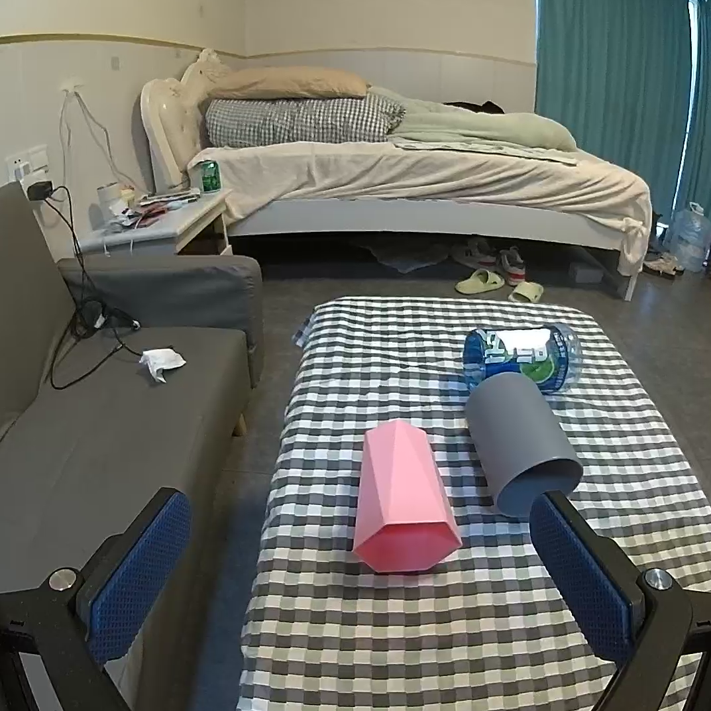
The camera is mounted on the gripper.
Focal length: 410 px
Straight-line distance, the grey round cup at column 523, row 446 to the pink faceted cup at column 403, row 506: 3.9 in.
A gripper closing on the pink faceted cup at column 403, row 506 needs an opening of about 2.3 in.
From the viewpoint of this photo, the pink faceted cup at column 403, row 506 is 9.3 in away.
The checked table at column 443, row 685 is at a depth of 7.7 in.
